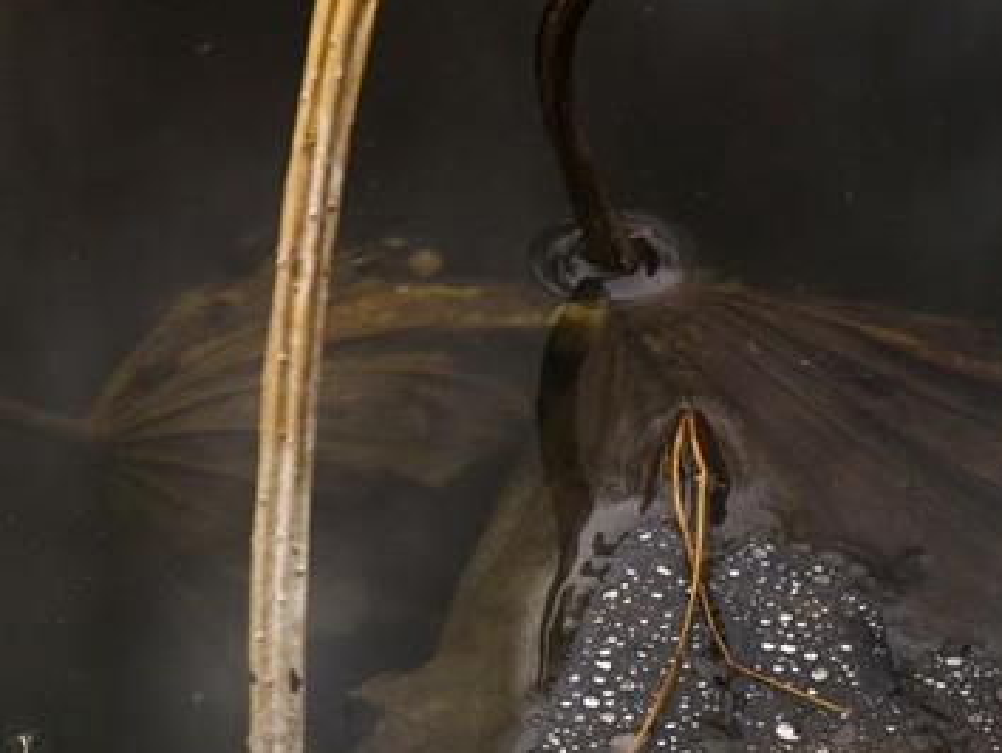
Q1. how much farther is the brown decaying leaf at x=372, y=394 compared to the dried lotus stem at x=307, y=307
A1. Approx. 254 millimetres.

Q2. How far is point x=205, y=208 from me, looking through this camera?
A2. Approx. 927 millimetres.

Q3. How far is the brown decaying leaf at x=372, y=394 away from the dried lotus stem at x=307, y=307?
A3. Approx. 254 millimetres.

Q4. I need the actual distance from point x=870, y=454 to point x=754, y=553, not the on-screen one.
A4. Approx. 43 millimetres.

